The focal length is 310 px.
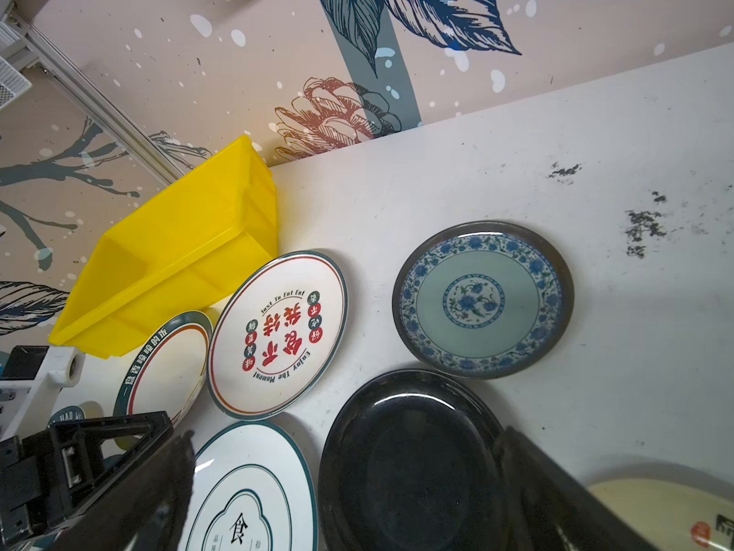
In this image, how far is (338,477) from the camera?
251mm

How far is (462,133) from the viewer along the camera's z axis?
43.4 cm

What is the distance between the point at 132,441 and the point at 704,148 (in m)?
0.576

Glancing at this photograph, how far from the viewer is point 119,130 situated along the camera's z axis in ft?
2.146

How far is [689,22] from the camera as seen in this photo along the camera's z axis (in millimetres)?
342

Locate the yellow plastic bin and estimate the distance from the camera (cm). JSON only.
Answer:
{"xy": [177, 266], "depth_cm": 39.7}

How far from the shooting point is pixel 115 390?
468 millimetres

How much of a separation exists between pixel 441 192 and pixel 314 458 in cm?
31.1

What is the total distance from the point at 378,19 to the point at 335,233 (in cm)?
26.9

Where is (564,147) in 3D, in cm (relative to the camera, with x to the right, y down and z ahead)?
(21.5, -13.1, 34.9)

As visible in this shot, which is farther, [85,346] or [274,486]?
[85,346]

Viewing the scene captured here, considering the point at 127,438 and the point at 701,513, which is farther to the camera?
the point at 127,438

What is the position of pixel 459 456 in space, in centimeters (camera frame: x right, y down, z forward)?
(6.7, 12.4, 23.2)

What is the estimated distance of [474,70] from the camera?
42.6 cm

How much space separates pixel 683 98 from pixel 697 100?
1.1 centimetres

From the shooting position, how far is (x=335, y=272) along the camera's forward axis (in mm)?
368

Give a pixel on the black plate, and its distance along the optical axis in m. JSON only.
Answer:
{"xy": [407, 457], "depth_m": 0.247}

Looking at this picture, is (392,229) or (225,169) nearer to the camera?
(392,229)

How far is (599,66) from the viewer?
0.388m
